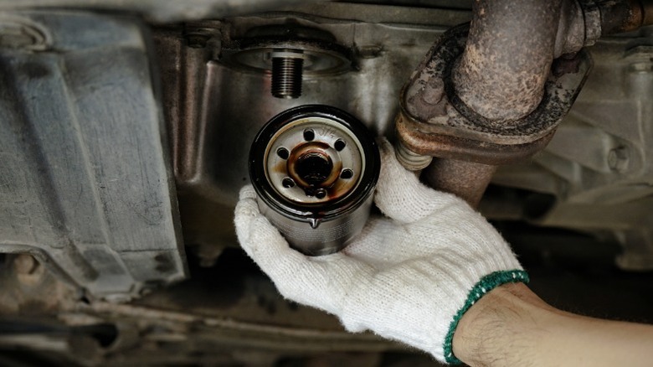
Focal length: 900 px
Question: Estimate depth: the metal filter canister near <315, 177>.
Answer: Roughly 50.6 cm.

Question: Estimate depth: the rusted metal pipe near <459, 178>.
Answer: Roughly 54.0 cm.

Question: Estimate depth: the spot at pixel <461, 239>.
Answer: Roughly 52.5 cm.

